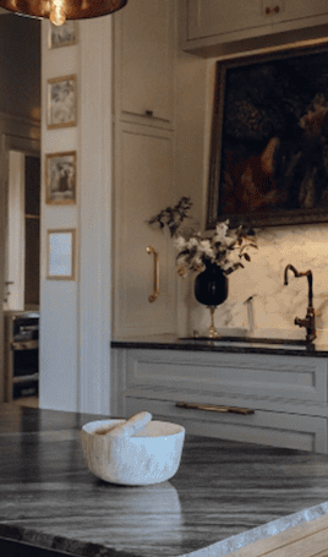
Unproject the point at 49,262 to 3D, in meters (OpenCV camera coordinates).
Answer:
(-0.59, -0.08, 4.51)

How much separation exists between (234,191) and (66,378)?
1298 mm

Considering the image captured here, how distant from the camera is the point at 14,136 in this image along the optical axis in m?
7.00

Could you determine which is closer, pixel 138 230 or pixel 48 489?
pixel 48 489

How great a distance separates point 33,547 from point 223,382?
92.7 inches

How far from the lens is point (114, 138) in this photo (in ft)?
14.1

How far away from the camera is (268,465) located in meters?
1.72

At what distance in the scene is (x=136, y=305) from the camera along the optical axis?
4446 millimetres

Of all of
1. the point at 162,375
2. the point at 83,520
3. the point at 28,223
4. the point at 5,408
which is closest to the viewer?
the point at 83,520

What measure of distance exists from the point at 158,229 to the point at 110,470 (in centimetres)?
314

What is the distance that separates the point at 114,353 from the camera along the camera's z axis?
4.26m

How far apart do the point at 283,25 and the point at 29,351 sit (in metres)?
3.68

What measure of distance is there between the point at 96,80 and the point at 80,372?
144 cm

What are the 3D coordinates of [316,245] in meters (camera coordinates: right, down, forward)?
(0.76, -0.16, 4.34)

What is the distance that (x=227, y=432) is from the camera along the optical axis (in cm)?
383

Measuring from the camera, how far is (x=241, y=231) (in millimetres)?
4279

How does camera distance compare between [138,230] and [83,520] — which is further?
[138,230]

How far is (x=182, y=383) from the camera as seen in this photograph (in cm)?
399

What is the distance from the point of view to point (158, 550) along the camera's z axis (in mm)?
1170

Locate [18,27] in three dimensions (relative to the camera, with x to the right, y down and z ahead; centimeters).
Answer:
(-113, -195, 688)

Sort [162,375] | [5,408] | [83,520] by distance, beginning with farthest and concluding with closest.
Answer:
[162,375] → [5,408] → [83,520]

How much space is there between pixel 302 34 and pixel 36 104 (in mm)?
3390

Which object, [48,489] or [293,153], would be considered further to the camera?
[293,153]
